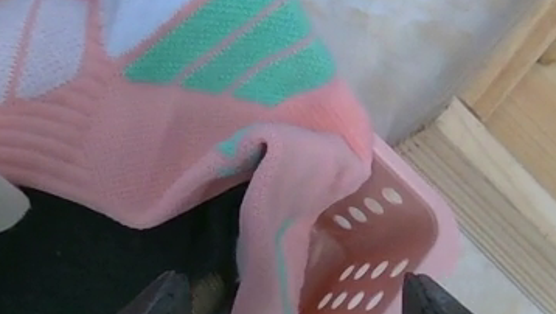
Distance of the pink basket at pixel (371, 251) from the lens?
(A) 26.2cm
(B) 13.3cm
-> A
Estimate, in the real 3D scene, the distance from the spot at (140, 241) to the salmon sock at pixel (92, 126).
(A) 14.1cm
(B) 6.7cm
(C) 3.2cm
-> C
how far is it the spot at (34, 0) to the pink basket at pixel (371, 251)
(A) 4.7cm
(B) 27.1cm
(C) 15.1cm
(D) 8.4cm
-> C
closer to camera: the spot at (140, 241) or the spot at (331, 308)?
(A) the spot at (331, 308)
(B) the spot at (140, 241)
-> B
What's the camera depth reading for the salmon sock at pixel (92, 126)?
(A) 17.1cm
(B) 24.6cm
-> A
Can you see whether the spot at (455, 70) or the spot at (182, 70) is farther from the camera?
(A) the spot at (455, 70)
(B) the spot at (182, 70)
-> A
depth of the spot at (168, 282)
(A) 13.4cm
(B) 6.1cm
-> A
